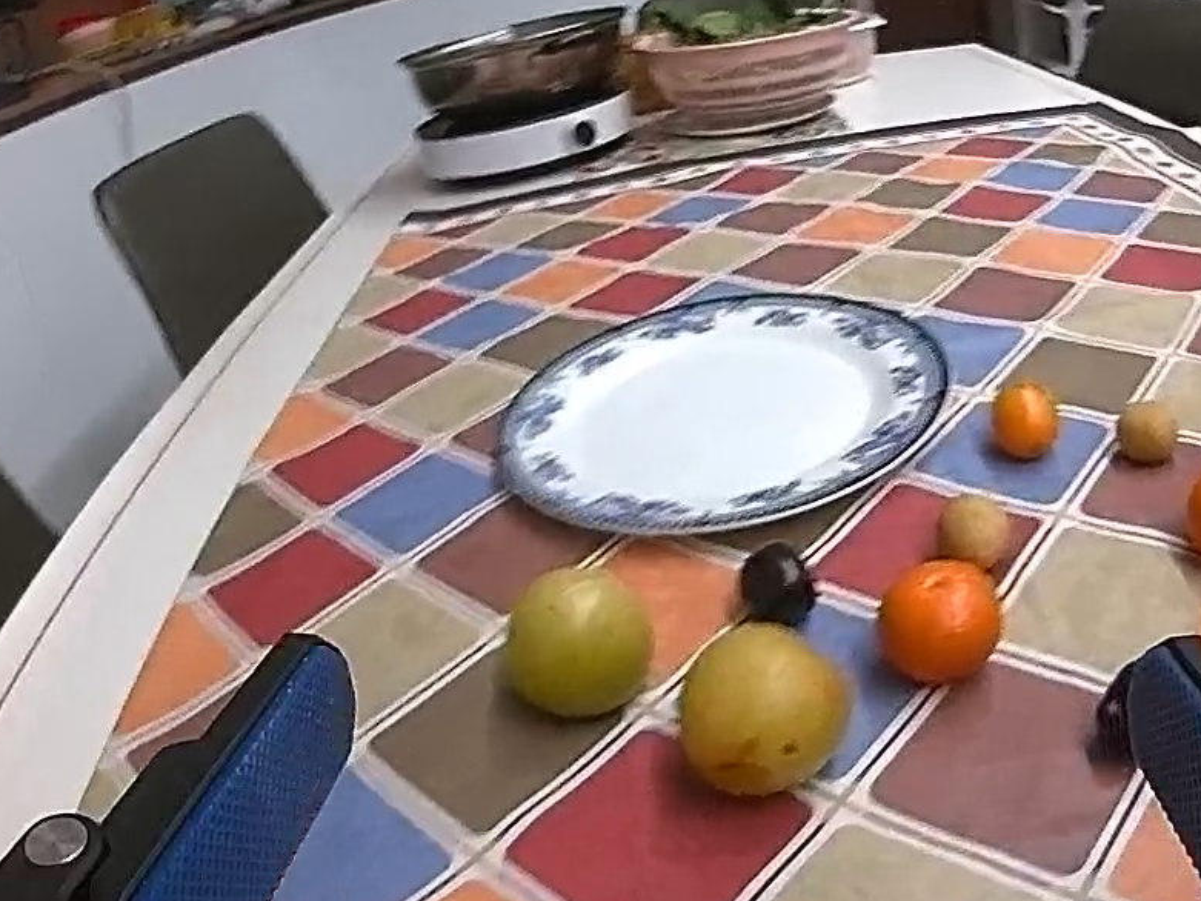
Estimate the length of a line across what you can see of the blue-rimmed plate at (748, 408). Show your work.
Physical size ≈ 21.1 cm
Edges: (500, 443), (945, 384)
Apparent size = √((945 - 500)² + (443 - 384)²) = 449 px
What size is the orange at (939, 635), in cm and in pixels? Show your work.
Physical size ≈ 3.8 cm
Edges: (939, 560), (939, 683)
Apparent size = 683 - 560 = 123 px
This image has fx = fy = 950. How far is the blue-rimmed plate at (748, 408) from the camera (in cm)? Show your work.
Depth = focal length × physical size / apparent size = 950 × 21.1 / 449 = 44.6 cm
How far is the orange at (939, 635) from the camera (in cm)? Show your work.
Depth = focal length × physical size / apparent size = 950 × 3.8 / 123 = 29.3 cm
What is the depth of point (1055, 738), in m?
0.256
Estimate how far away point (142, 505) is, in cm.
46.1
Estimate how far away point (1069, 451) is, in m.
0.387
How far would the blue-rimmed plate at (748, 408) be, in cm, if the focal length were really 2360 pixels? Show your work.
Depth = focal length × physical size / apparent size = 2360 × 21.1 / 449 = 110.9 cm
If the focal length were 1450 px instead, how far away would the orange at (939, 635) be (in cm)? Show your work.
Depth = focal length × physical size / apparent size = 1450 × 3.8 / 123 = 44.8 cm
